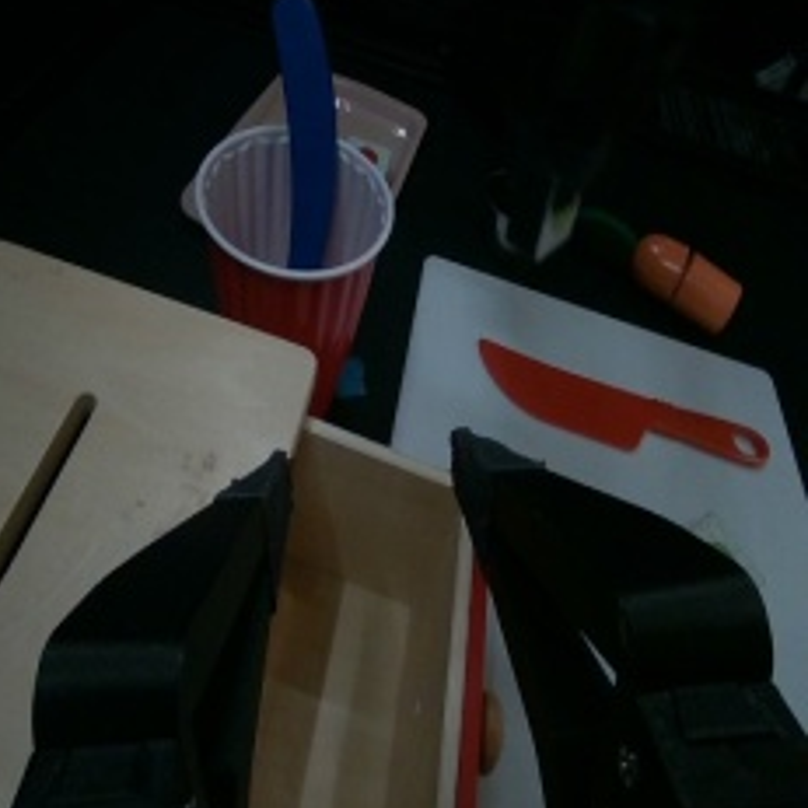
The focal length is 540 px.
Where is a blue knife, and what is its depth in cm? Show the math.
Pixel: (309, 103)
Opposite edges: (287, 128), (332, 125)
Apparent size = sqrt((332 - 287)^2 + (128 - 125)^2) = 45 px
Real size ≈ 2.2 cm
Distance from the camera = focal length * real size / apparent size = 540 * 2.2 / 45 = 26.4 cm
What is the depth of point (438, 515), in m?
0.202
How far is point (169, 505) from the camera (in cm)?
16.0
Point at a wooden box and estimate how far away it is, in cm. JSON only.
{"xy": [124, 452], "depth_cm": 16.7}
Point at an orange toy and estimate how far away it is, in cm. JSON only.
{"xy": [690, 271], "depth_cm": 36.6}
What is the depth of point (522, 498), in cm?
10.3
